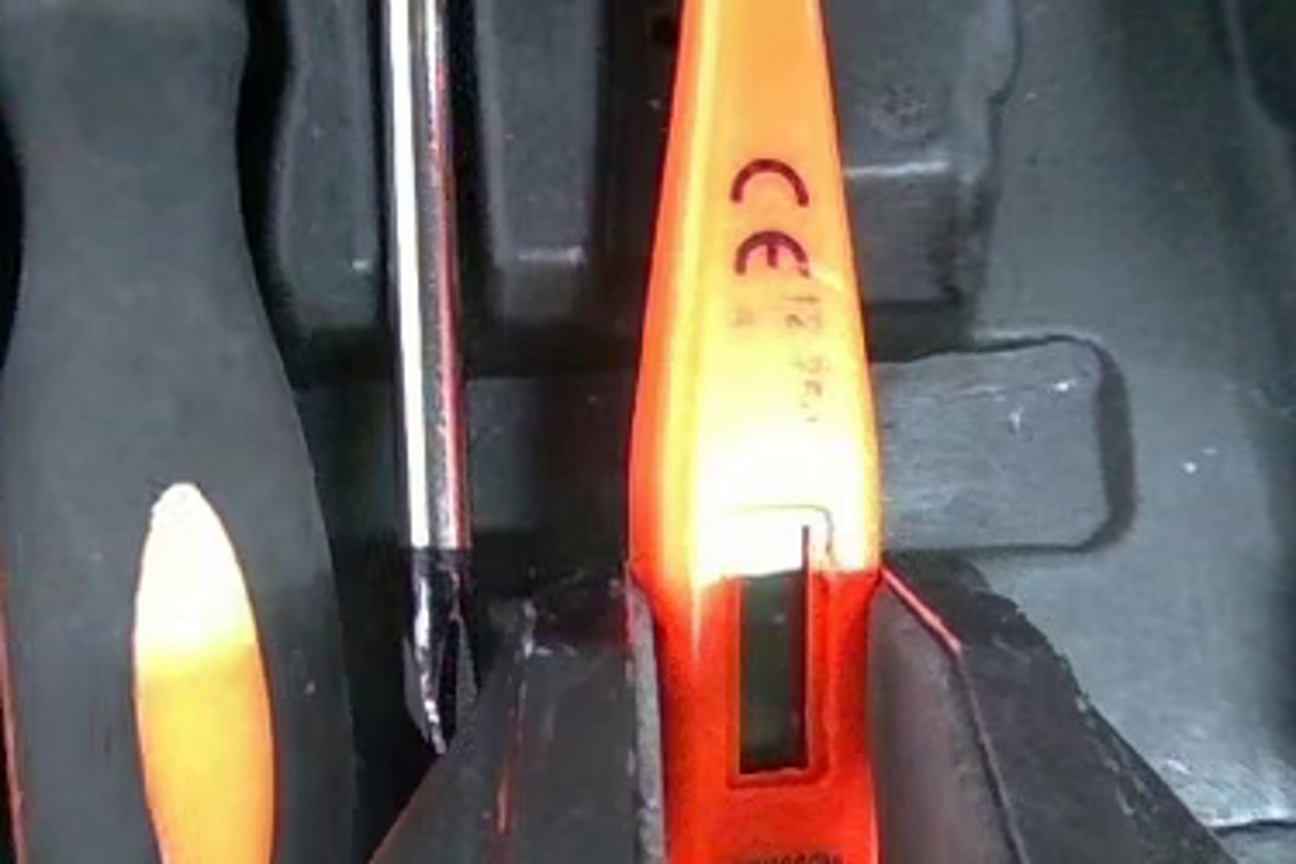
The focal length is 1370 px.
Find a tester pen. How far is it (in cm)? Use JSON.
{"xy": [748, 533], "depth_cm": 9.1}
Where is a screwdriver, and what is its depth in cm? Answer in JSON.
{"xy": [150, 741], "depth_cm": 8.8}
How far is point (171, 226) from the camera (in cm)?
9.5
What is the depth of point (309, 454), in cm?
9.9
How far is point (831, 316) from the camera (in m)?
0.094
